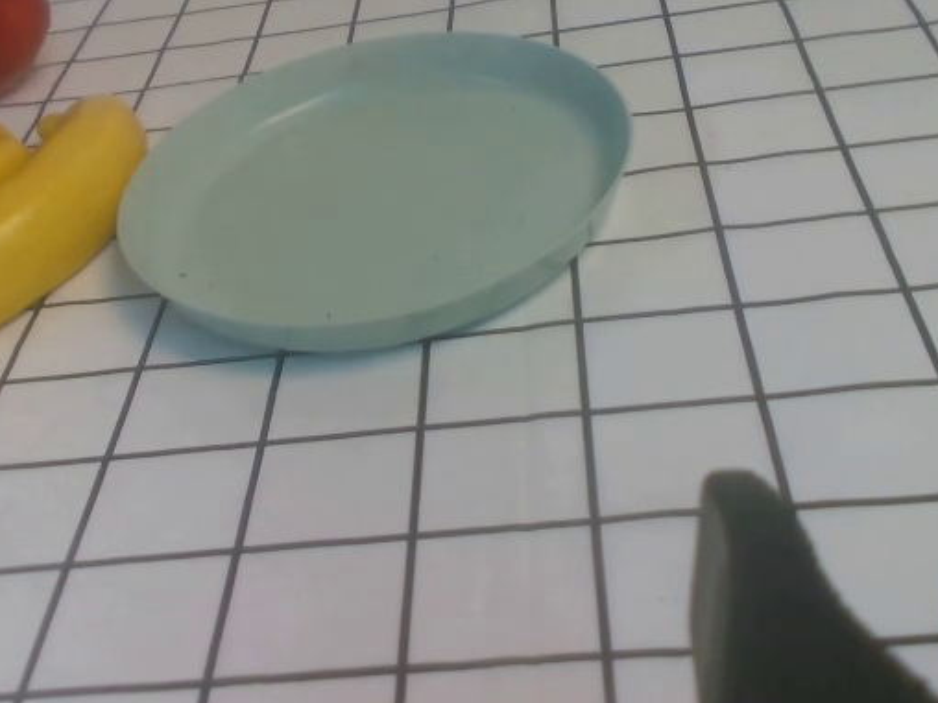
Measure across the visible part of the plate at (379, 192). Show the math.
Physical span ≈ 18.9 cm
Edge pixels: (125, 256), (629, 131)
Apparent span = √((629 - 125)² + (256 - 131)²) = 519 px
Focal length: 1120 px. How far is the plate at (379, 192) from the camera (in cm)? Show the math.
Depth = focal length × physical span / apparent span = 1120 × 18.9 / 519 = 40.8 cm
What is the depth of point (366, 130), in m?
0.47
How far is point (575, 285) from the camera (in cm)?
37.7
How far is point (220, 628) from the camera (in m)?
0.29
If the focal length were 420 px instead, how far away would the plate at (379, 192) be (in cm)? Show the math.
Depth = focal length × physical span / apparent span = 420 × 18.9 / 519 = 15.3 cm
